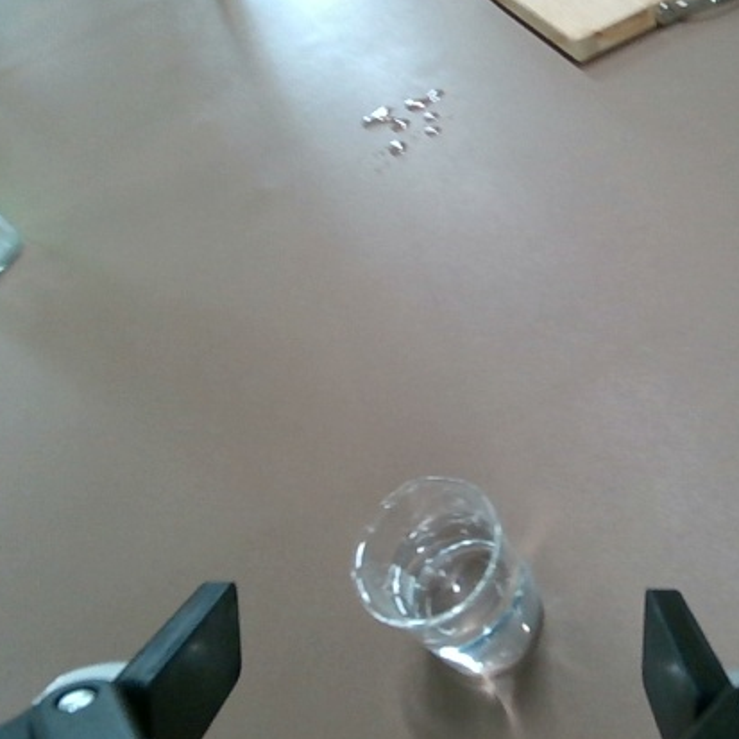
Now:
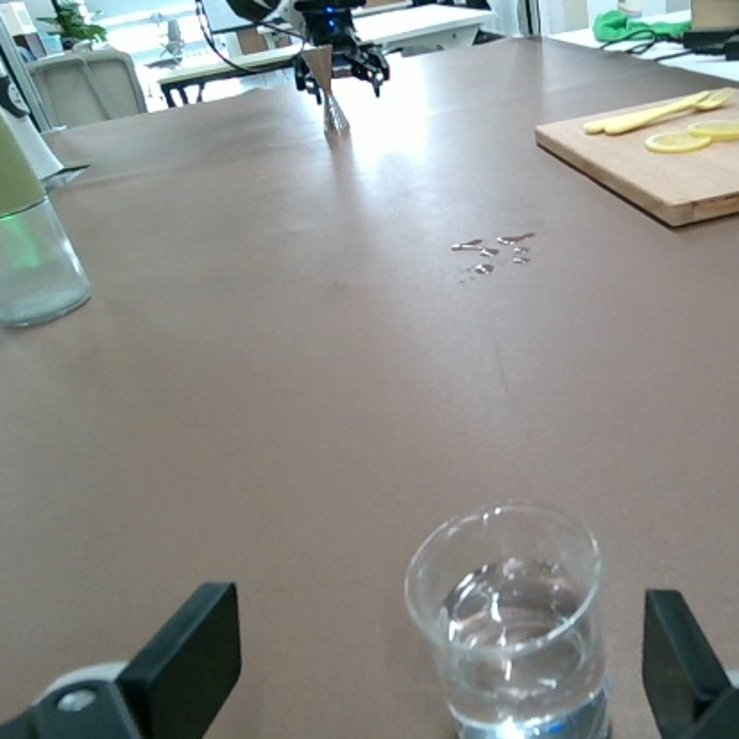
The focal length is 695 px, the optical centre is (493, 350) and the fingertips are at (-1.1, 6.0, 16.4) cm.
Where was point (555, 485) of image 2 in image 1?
[502, 419]
